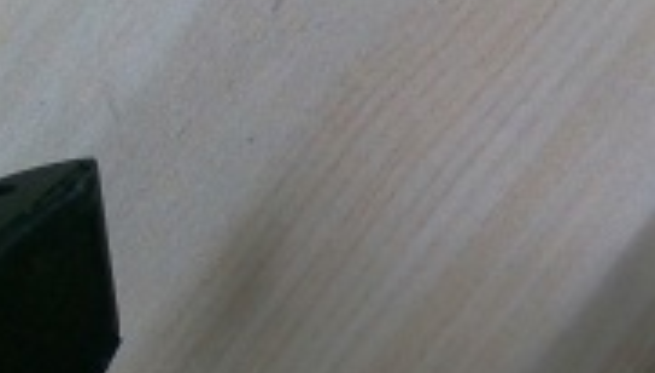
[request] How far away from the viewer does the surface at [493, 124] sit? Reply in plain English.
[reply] From the viewpoint of this photo, the surface at [493, 124] is 4.7 in away.
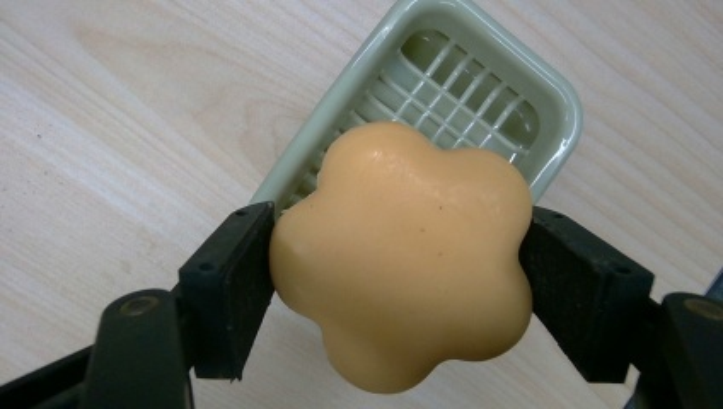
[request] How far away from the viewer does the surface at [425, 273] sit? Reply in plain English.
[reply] From the viewpoint of this photo, the surface at [425, 273] is 3.1 in away.
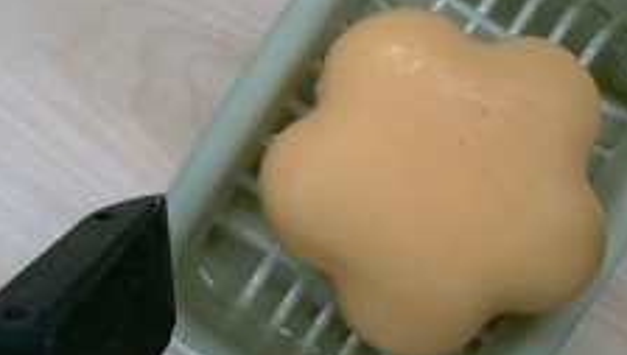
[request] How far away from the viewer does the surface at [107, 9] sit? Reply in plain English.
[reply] From the viewpoint of this photo, the surface at [107, 9] is 6.2 in away.
